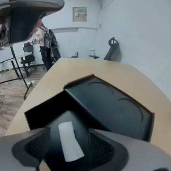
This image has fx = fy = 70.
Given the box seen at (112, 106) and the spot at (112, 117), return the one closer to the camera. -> spot at (112, 117)
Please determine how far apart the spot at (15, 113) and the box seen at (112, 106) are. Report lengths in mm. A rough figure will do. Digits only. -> 1602
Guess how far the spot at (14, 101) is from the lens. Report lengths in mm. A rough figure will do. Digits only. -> 988
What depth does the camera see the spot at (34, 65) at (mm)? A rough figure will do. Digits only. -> 2693
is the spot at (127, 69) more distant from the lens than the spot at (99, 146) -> Yes.
